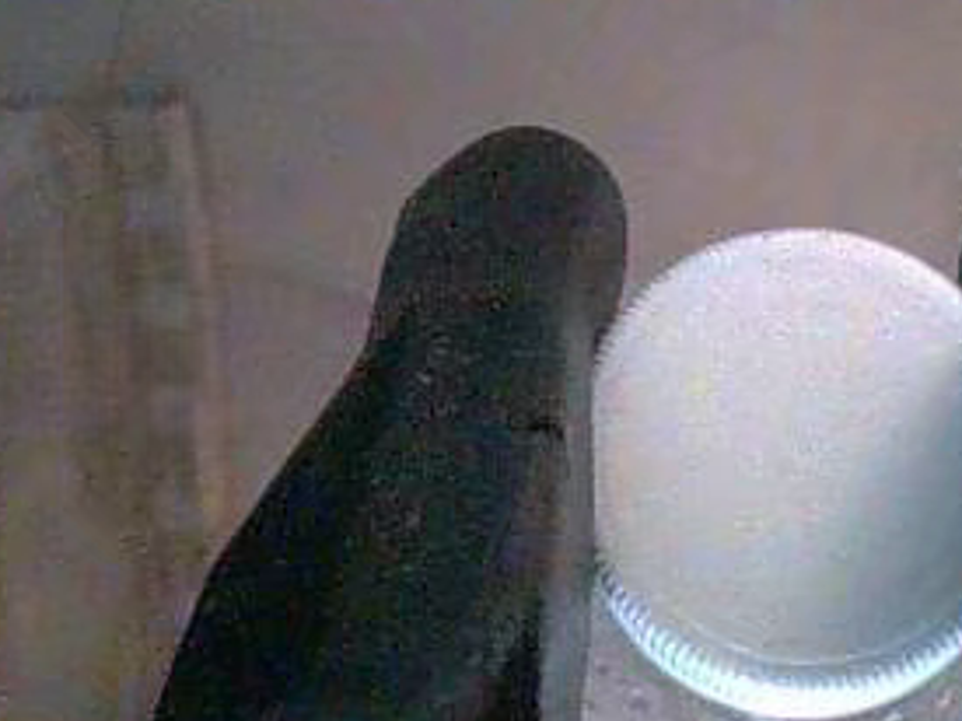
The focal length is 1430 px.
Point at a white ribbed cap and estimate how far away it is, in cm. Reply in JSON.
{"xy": [813, 449], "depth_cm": 8.6}
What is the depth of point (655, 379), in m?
0.09
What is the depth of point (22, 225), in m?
0.68
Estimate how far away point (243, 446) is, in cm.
68.9
